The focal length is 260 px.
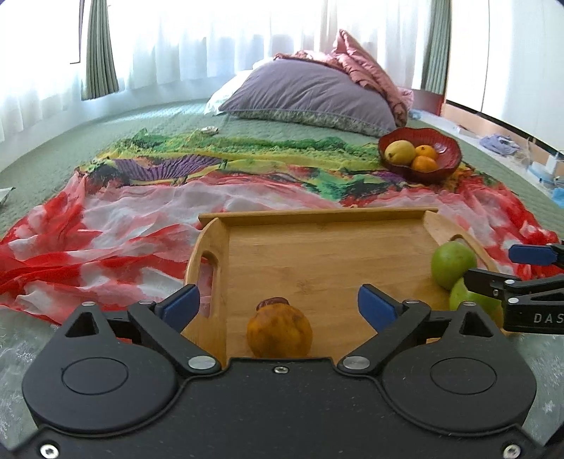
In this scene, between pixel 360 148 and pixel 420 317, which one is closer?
pixel 420 317

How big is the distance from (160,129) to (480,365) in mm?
1029

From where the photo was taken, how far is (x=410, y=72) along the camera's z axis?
4.691 feet

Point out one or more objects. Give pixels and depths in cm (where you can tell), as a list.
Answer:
- wooden tray (317, 261): 30.6 cm
- brownish-yellow fruit (279, 331): 17.7 cm
- red bowl (448, 154): 53.9 cm
- small dark red date (271, 302)

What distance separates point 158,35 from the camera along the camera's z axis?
1160 mm

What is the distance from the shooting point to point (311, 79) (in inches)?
34.85

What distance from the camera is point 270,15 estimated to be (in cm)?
118.3

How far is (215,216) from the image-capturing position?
34.5 centimetres

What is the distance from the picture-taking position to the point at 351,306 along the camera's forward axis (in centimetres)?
25.2

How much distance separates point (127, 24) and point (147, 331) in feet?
5.995

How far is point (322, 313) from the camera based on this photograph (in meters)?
0.245

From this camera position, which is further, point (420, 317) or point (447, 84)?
point (447, 84)

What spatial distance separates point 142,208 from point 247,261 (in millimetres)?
216

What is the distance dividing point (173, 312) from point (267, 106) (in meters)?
0.927

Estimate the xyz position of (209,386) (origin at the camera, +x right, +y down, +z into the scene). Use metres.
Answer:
(-0.016, 0.038, 0.051)

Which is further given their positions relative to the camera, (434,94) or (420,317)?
(434,94)

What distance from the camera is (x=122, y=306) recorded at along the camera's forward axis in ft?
0.753

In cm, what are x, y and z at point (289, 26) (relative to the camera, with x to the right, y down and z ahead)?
(4.9, -115.9, 123.5)
